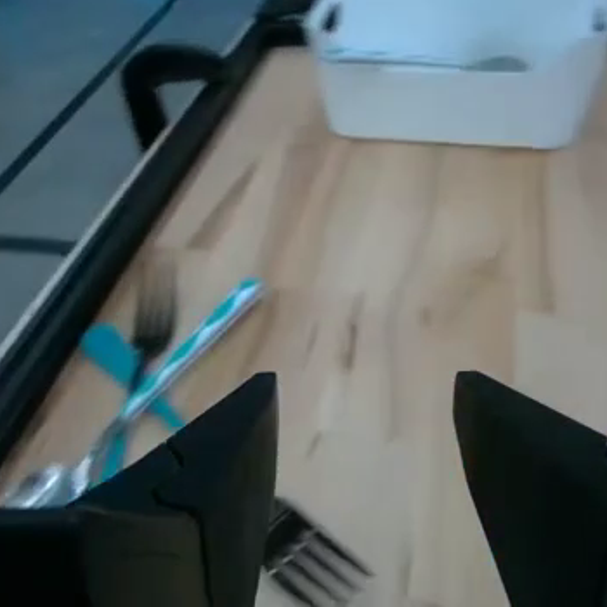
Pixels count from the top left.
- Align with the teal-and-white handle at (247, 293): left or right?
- left
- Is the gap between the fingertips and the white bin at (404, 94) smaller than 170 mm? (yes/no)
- no
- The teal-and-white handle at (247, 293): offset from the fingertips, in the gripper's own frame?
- left by 48 mm / down by 45 mm / forward by 190 mm
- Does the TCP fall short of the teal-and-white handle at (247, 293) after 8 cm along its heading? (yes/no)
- yes
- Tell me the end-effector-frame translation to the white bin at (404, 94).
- right by 50 mm / up by 57 mm / forward by 312 mm
